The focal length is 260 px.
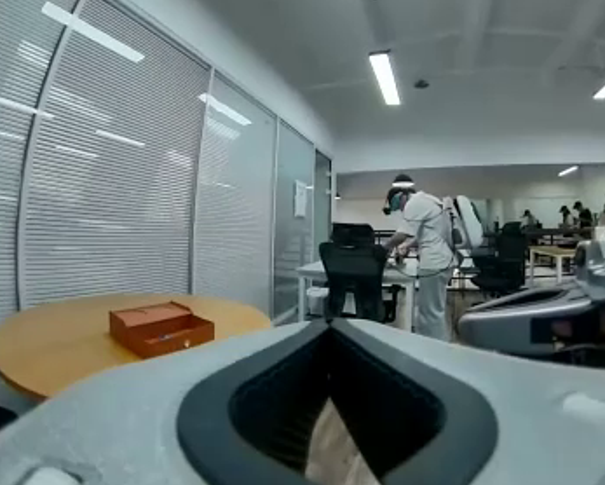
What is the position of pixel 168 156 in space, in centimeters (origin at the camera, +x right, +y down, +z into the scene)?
(-87.7, -52.5, 157.0)

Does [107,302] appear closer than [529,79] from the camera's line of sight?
Yes

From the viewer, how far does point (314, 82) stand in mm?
3380

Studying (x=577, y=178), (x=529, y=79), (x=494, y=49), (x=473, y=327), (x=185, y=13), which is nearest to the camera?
(x=473, y=327)

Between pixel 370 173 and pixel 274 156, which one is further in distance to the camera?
pixel 370 173

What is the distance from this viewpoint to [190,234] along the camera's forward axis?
5.949ft

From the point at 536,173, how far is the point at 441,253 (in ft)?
13.263

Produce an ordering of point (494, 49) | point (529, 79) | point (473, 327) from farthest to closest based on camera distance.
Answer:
point (529, 79) > point (494, 49) > point (473, 327)

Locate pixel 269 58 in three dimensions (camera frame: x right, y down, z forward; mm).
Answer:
(-408, -1937, 2395)

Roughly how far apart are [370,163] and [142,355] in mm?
4239

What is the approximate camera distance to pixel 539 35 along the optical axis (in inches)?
75.14

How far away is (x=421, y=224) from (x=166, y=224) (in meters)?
1.725

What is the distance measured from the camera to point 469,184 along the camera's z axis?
14.195ft

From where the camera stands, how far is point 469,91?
3361 millimetres

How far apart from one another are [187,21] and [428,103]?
12.453 ft

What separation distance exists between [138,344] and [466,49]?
4.302 metres

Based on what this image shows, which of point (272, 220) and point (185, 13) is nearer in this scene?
point (185, 13)

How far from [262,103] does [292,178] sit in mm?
978

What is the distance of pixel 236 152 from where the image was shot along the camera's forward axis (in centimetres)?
215.0

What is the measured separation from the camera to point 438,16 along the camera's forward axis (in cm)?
212.0

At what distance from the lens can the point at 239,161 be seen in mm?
2208

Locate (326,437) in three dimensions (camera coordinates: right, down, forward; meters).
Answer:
(0.105, 1.088, 1.343)

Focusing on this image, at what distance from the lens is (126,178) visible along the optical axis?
1341 mm
